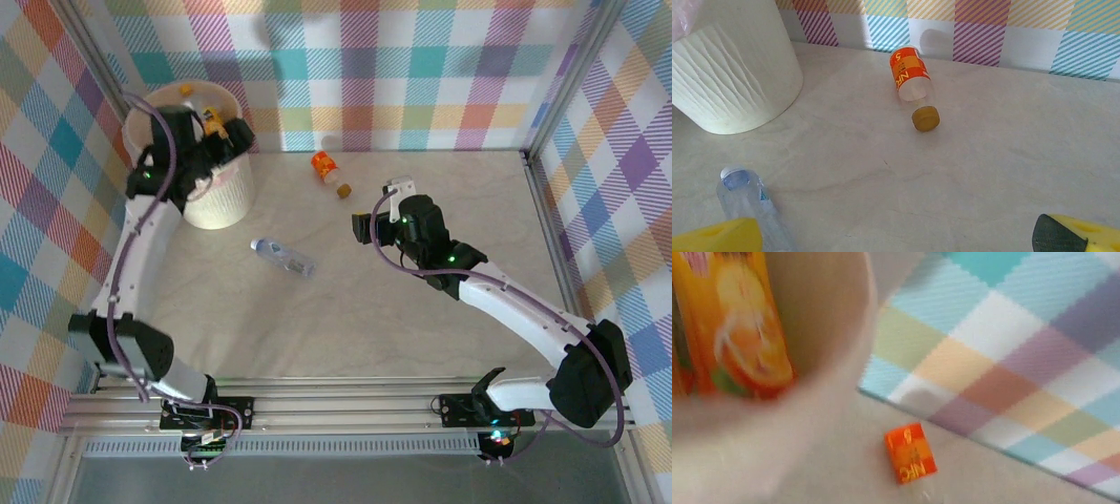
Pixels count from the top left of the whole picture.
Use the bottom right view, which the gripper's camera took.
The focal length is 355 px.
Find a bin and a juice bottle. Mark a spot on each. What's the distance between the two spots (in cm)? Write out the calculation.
Bin: at (830, 305), depth ≈ 24.1 cm
Juice bottle: at (731, 305), depth ≈ 20.5 cm
Offset in the image plane ≈ 5.2 cm
Depth offset = 24.1 - 20.5 = 3.6 cm
Straight-line distance = √(offset in the image plane² + depth offset²) = √(5.2² + 3.6²) = 6.3 cm
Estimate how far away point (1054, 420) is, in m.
0.59
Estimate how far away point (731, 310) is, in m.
0.21
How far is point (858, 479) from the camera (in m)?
0.49
